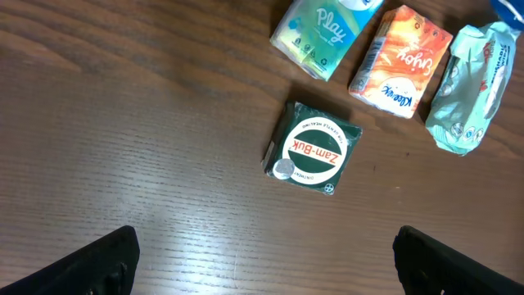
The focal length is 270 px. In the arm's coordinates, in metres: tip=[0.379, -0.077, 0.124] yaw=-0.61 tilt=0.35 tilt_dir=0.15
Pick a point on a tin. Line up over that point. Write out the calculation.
Tin: pixel (313, 149)
Spot straight below the gripper: (222, 154)
Error right in the image ≈ 0.068 m
Error up in the image ≈ 0.007 m
Image right, in the arm's axes = (cos(yaw), sin(yaw)) = (cos(-0.61), sin(-0.61)) = (0.820, -0.573)
Image up, in the arm's axes = (-sin(yaw), cos(yaw)) = (0.573, 0.820)
Move = error right × image right + error up × image up = 0.068 × (0.820, -0.573) + 0.007 × (0.573, 0.820) = (0.060, -0.033) m
New position = tip + move = (0.379, -0.077) + (0.060, -0.033) = (0.439, -0.110) m
Length of the move = √(0.060² + (-0.033)²) = 0.068 m
Lined up already (within 0.02 m)? 0.068 ≥ 0.02, so no
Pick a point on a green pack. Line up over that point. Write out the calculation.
Green pack: pixel (323, 34)
Spot straight below the gripper: (222, 154)
Error right in the image ≈ 0.068 m
Error up in the image ≈ 0.091 m
Image right, in the arm's axes = (cos(yaw), sin(yaw)) = (cos(-0.61), sin(-0.61)) = (0.820, -0.573)
Image up, in the arm's axes = (-sin(yaw), cos(yaw)) = (0.573, 0.820)
Move = error right × image right + error up × image up = 0.068 × (0.820, -0.573) + 0.091 × (0.573, 0.820) = (0.108, 0.036) m
New position = tip + move = (0.379, -0.077) + (0.108, 0.036) = (0.487, -0.041) m
Length of the move = √(0.108² + 0.036²) = 0.114 m
Lined up already (within 0.02 m)? 0.114 ≥ 0.02, so no
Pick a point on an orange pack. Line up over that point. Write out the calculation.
Orange pack: pixel (400, 61)
Spot straight below the gripper: (222, 154)
Error right in the image ≈ 0.135 m
Error up in the image ≈ 0.076 m
Image right, in the arm's axes = (cos(yaw), sin(yaw)) = (cos(-0.61), sin(-0.61)) = (0.820, -0.573)
Image up, in the arm's axes = (-sin(yaw), cos(yaw)) = (0.573, 0.820)
Move = error right × image right + error up × image up = 0.135 × (0.820, -0.573) + 0.076 × (0.573, 0.820) = (0.154, -0.015) m
New position = tip + move = (0.379, -0.077) + (0.154, -0.015) = (0.533, -0.092) m
Length of the move = √(0.154² + (-0.015)²) = 0.155 m
Lined up already (within 0.02 m)? 0.155 ≥ 0.02, so no
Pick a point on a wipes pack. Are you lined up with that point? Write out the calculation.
Wipes pack: pixel (468, 85)
Spot straight below the gripper: (222, 154)
Error right in the image ≈ 0.215 m
Error up in the image ≈ 0.059 m
Image right, in the arm's axes = (cos(yaw), sin(yaw)) = (cos(-0.61), sin(-0.61)) = (0.820, -0.573)
Image up, in the arm's axes = (-sin(yaw), cos(yaw)) = (0.573, 0.820)
Move = error right × image right + error up × image up = 0.215 × (0.820, -0.573) + 0.059 × (0.573, 0.820) = (0.210, -0.075) m
New position = tip + move = (0.379, -0.077) + (0.210, -0.075) = (0.589, -0.152) m
Length of the move = √(0.210² + (-0.075)²) = 0.223 m
Lined up (within 0.02 m)? 0.223 ≥ 0.02, so no
